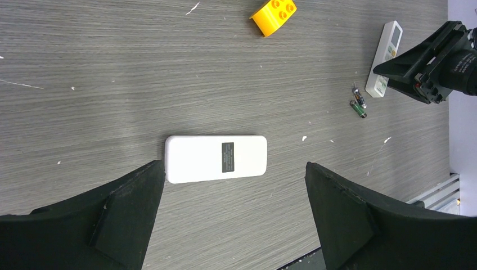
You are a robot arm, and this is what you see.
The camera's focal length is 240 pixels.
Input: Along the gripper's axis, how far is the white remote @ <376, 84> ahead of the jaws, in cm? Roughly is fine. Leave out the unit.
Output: 27
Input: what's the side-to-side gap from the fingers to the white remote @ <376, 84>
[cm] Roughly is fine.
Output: 26 right
